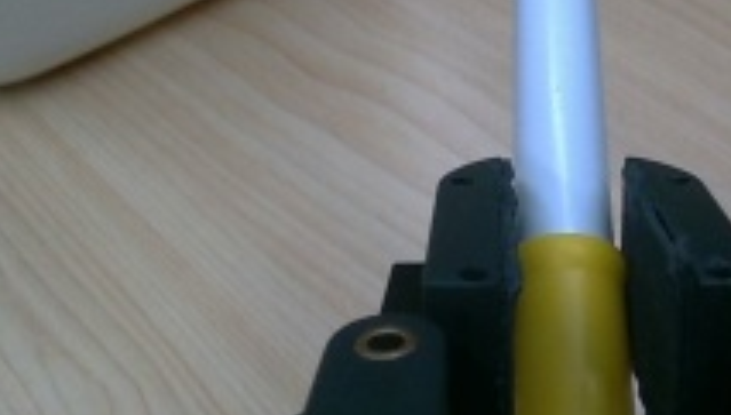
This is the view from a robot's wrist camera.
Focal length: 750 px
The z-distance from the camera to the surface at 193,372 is 8.1 in.
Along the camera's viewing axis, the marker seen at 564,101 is 4.9 in out.
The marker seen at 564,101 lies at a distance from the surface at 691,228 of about 2.0 in.
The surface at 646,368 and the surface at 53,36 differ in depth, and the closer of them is the surface at 646,368.
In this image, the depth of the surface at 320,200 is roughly 9.0 in.
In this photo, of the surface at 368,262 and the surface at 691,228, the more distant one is the surface at 368,262.
